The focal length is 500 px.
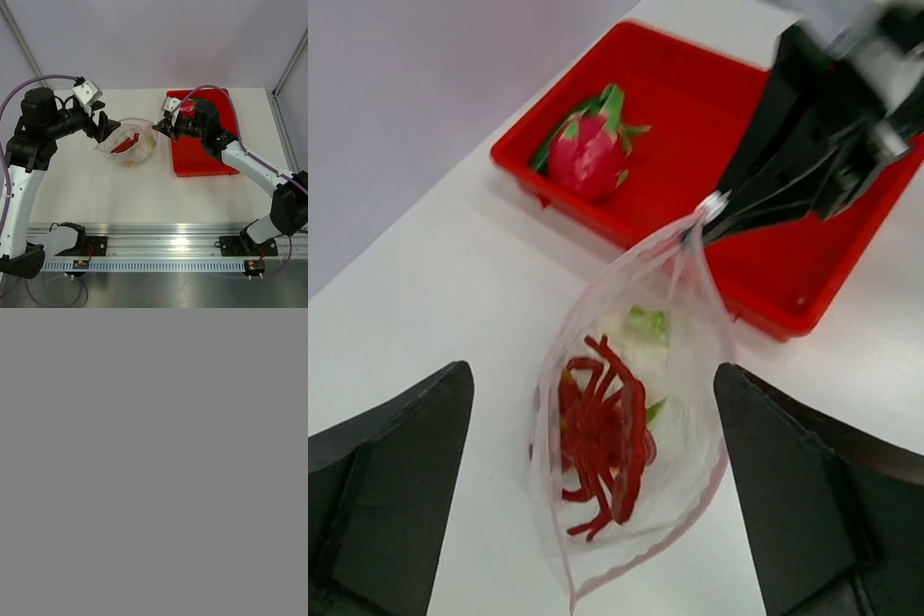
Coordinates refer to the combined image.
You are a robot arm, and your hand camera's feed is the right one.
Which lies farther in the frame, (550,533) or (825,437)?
(550,533)

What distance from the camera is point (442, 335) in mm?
606

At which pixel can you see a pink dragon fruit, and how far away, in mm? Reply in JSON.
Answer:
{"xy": [587, 142], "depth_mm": 588}

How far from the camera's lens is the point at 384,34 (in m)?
0.54

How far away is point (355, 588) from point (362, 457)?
0.02 m

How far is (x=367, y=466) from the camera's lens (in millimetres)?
82

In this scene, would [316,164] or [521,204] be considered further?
[521,204]

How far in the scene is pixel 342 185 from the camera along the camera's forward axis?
59.7 cm

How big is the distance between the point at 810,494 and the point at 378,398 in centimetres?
58.9

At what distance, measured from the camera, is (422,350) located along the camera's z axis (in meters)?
0.60

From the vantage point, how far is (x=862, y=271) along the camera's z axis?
22.65 inches

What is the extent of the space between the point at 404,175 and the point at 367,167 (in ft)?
0.18

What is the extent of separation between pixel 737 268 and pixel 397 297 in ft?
1.41

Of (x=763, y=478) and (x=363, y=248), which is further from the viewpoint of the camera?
(x=363, y=248)

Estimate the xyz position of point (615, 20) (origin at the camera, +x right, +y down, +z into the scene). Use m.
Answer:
(-0.001, -0.467, 0.813)

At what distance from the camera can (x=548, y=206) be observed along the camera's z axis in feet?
2.20

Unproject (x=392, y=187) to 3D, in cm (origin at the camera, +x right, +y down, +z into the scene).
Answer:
(-29.7, -15.9, 65.5)

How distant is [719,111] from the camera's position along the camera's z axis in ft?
2.30
